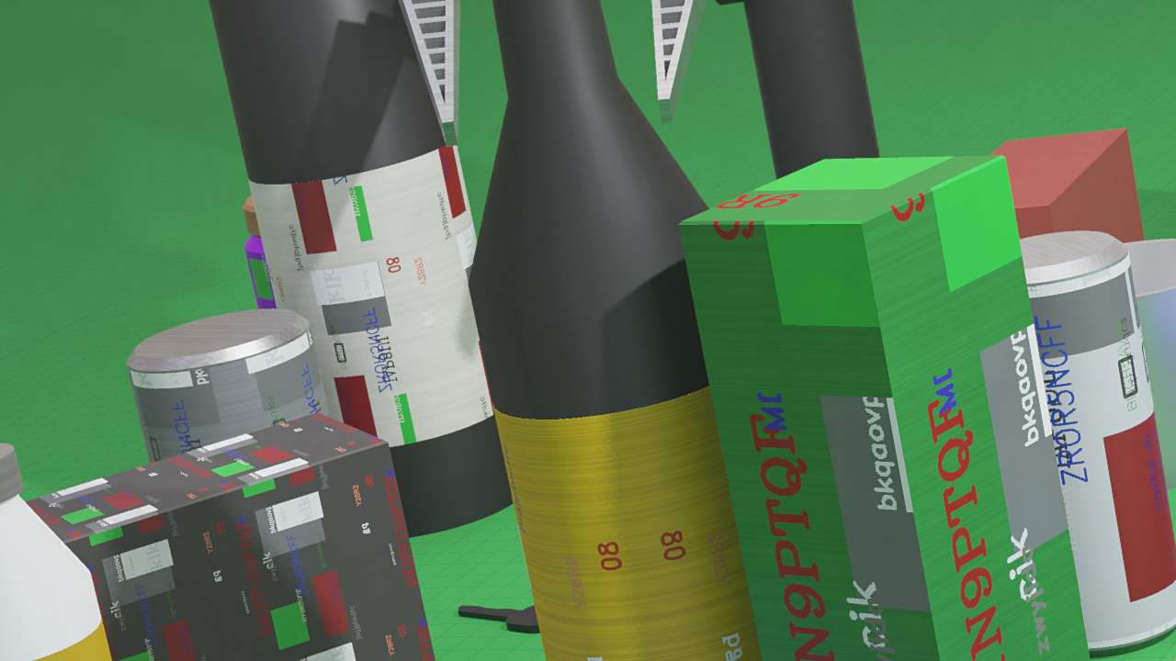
<question>Can you tell how far the spot at pixel (1042, 116) is from the camera?</question>
<answer>200 centimeters</answer>
<question>Can you tell how far the spot at pixel (378, 258) is from the camera?</question>
<answer>137 centimeters</answer>
<question>Can you tell how far the spot at pixel (1094, 587) is from the camera?</question>
<answer>110 centimeters</answer>
<question>Can you tell how far the spot at pixel (379, 539) is from the camera?</question>
<answer>116 centimeters</answer>
<question>Can you tell how far the spot at pixel (404, 28) is from the camera?</question>
<answer>136 centimeters</answer>
<question>Can you tell how far the spot at pixel (227, 327) is from the camera?</question>
<answer>134 centimeters</answer>
<question>What's the range from the camera to the spot at pixel (466, 647)?</question>
<answer>124 centimeters</answer>
<question>Taking depth into account, what's the distance between the spot at pixel (227, 327) and the spot at pixel (378, 258)?</question>
<answer>7 centimeters</answer>
